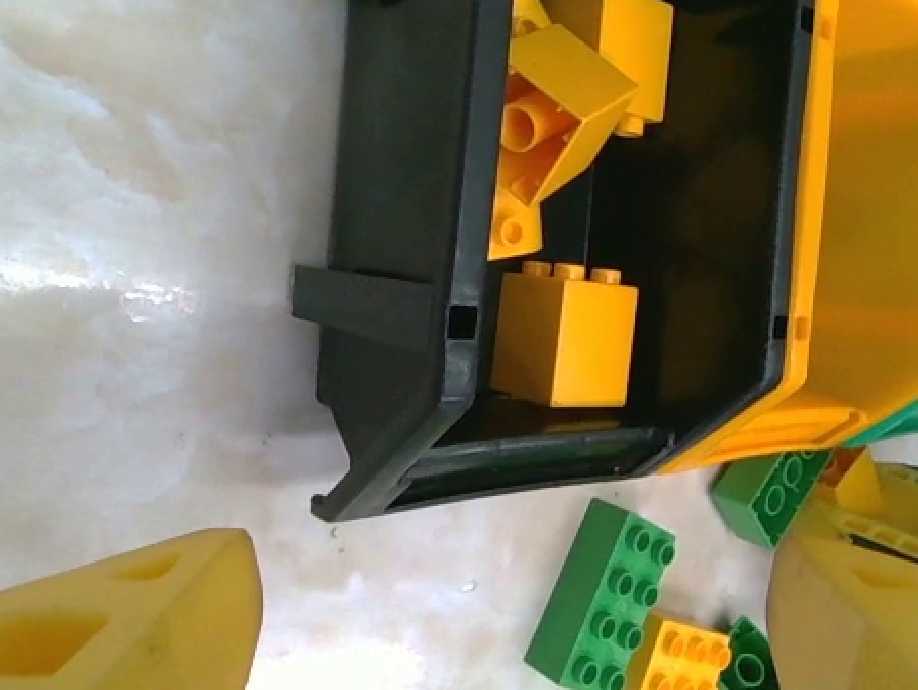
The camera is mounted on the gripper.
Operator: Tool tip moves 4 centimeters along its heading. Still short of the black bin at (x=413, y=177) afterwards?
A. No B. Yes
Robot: B. Yes
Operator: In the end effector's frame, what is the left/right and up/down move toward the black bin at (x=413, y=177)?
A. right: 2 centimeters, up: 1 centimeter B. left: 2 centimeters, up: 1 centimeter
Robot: B. left: 2 centimeters, up: 1 centimeter
